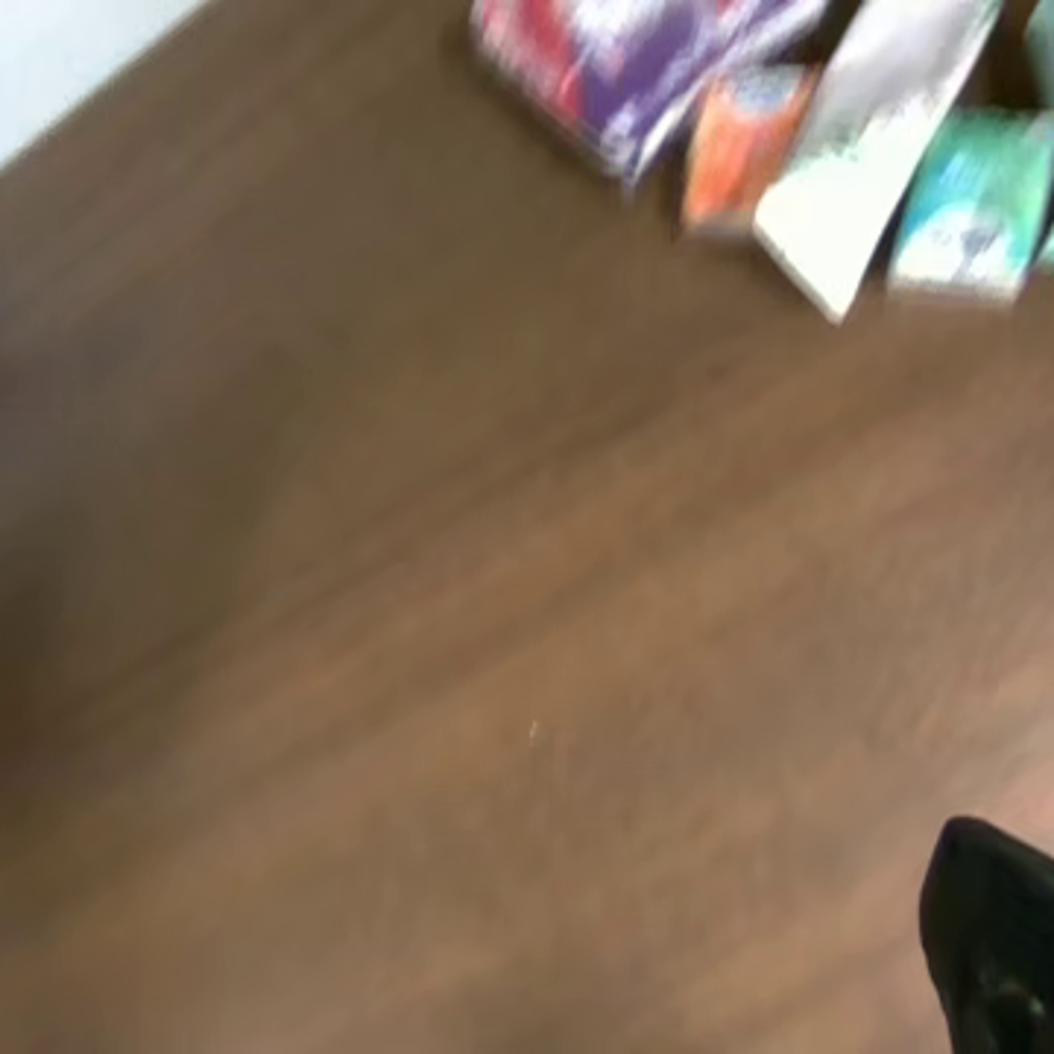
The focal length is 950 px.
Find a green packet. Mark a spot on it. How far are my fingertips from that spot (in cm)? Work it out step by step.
Where the fingertips would meet: at (426, 873), depth ~ 9.5 cm
Green packet: at (985, 177), depth ~ 41.1 cm
Forward = object depth - fingertip depth = 41.1 - 9.5 = 31.6 cm
Right of the fingertips ~ 24.3 cm
Down from the fingertips ~ -18.7 cm
Total distance = sqrt(forward**2 + right**2 + down**2) = sqrt(31.6**2 + 24.3**2 + (-18.7)**2) = 44.0 cm
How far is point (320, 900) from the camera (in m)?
0.46
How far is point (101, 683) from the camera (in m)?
0.54
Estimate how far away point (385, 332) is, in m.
0.53
